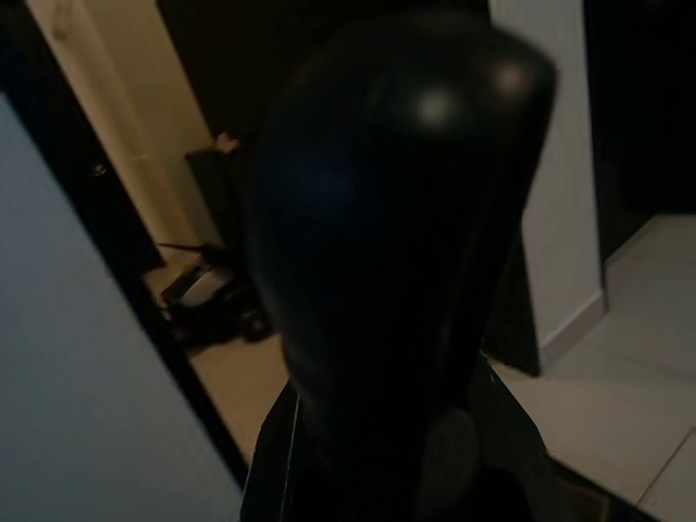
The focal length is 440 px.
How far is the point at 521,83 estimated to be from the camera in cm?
7.0

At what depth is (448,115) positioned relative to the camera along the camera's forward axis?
5.4cm

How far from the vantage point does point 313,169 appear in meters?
0.06

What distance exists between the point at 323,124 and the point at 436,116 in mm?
14

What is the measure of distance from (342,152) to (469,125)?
0.053ft

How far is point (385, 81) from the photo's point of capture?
5.7 cm

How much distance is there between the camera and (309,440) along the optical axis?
7.2 centimetres

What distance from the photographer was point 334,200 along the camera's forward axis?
55 mm

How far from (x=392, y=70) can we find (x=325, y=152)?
0.01 metres

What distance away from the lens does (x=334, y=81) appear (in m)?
0.07

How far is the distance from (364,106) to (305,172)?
0.01 metres

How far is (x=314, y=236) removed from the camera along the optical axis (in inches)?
2.26

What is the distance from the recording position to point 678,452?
96.4 cm

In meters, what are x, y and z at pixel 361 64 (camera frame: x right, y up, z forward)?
(0.003, 0.029, 0.067)

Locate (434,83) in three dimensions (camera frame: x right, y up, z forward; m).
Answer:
(0.012, 0.022, 0.056)

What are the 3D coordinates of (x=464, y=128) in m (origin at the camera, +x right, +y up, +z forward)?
(0.015, 0.015, 0.054)

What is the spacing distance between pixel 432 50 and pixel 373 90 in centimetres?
2.0
